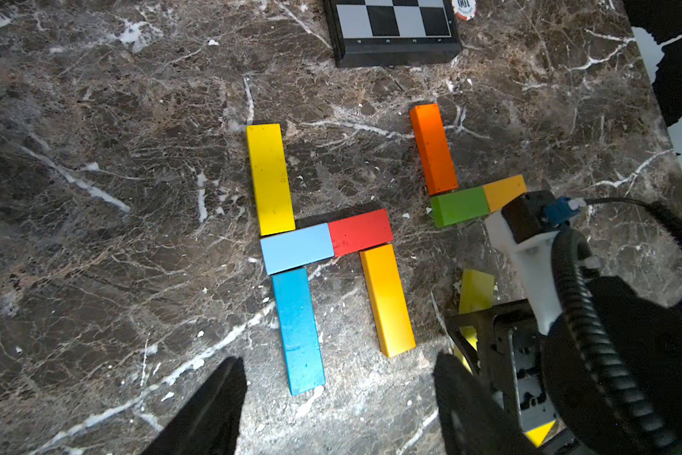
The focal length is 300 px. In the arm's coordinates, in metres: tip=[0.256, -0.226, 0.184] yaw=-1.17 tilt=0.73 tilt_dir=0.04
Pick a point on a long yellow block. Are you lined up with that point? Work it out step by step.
Long yellow block: at (390, 313)
Spot straight below the gripper: (278, 306)
Gap right in the image ~ 0.102 m
Gap up in the image ~ -0.010 m
Image right, in the arm's axes = (cos(yaw), sin(yaw)) = (cos(-1.17), sin(-1.17)) = (0.390, -0.921)
Image up, in the arm's axes = (-sin(yaw), cos(yaw)) = (0.921, 0.390)
Move = gap right * image right + gap up * image up = 0.102 * (0.390, -0.921) + (-0.010) * (0.921, 0.390) = (0.031, -0.098) m
Target = tip + move = (0.256, -0.226) + (0.031, -0.098) = (0.287, -0.324) m
Length of the move = sqrt(0.031**2 + (-0.098)**2) = 0.103 m
Lined up (within 0.02 m)? 0.103 >= 0.02, so no
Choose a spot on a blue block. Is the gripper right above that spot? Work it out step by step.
Blue block: at (297, 322)
Spot straight below the gripper: (278, 306)
Gap right in the image ~ 0.016 m
Gap up in the image ~ -0.012 m
Image right, in the arm's axes = (cos(yaw), sin(yaw)) = (cos(-1.17), sin(-1.17)) = (0.390, -0.921)
Image up, in the arm's axes = (-sin(yaw), cos(yaw)) = (0.921, 0.390)
Move = gap right * image right + gap up * image up = 0.016 * (0.390, -0.921) + (-0.012) * (0.921, 0.390) = (-0.005, -0.019) m
Target = tip + move = (0.256, -0.226) + (-0.005, -0.019) = (0.251, -0.245) m
Length of the move = sqrt((-0.005)**2 + (-0.019)**2) = 0.01965 m
Lined up (within 0.02 m)? 0.01965 < 0.02, so yes
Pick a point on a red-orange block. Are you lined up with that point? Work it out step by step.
Red-orange block: at (431, 139)
Spot straight below the gripper: (278, 306)
Gap right in the image ~ 0.155 m
Gap up in the image ~ 0.150 m
Image right, in the arm's axes = (cos(yaw), sin(yaw)) = (cos(-1.17), sin(-1.17)) = (0.390, -0.921)
Image up, in the arm's axes = (-sin(yaw), cos(yaw)) = (0.921, 0.390)
Move = gap right * image right + gap up * image up = 0.155 * (0.390, -0.921) + 0.150 * (0.921, 0.390) = (0.199, -0.084) m
Target = tip + move = (0.256, -0.226) + (0.199, -0.084) = (0.455, -0.310) m
Length of the move = sqrt(0.199**2 + (-0.084)**2) = 0.216 m
Lined up (within 0.02 m)? 0.216 >= 0.02, so no
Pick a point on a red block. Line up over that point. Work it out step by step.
Red block: at (358, 233)
Spot straight below the gripper: (278, 306)
Gap right in the image ~ 0.071 m
Gap up in the image ~ 0.057 m
Image right, in the arm's axes = (cos(yaw), sin(yaw)) = (cos(-1.17), sin(-1.17)) = (0.390, -0.921)
Image up, in the arm's axes = (-sin(yaw), cos(yaw)) = (0.921, 0.390)
Move = gap right * image right + gap up * image up = 0.071 * (0.390, -0.921) + 0.057 * (0.921, 0.390) = (0.080, -0.043) m
Target = tip + move = (0.256, -0.226) + (0.080, -0.043) = (0.336, -0.269) m
Length of the move = sqrt(0.080**2 + (-0.043)**2) = 0.091 m
Lined up before moving (within 0.02 m)? 0.091 >= 0.02, so no
